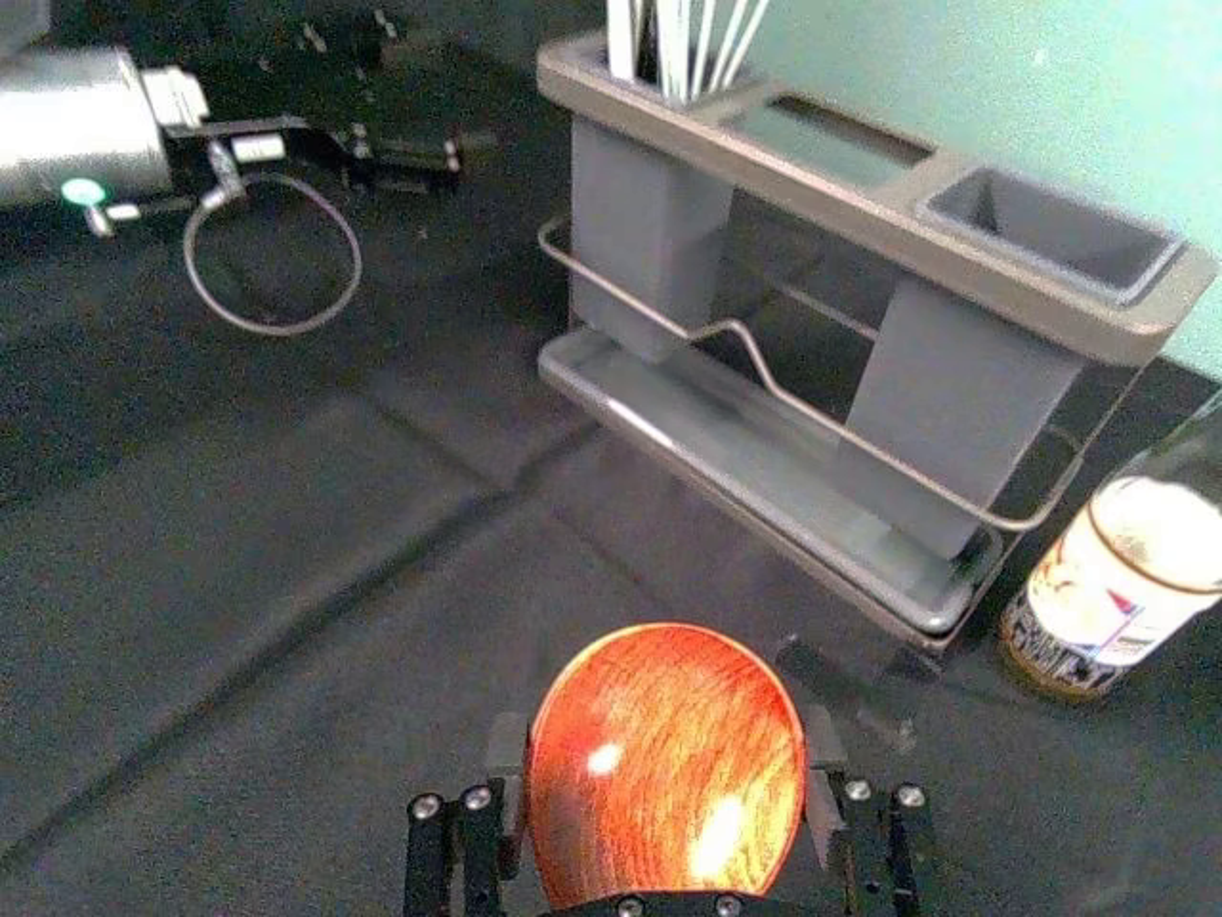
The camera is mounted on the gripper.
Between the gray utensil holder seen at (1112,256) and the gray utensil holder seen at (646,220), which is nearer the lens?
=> The gray utensil holder seen at (1112,256)
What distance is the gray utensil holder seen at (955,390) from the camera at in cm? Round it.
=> Roughly 24cm
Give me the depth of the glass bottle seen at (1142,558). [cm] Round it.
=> Roughly 23cm
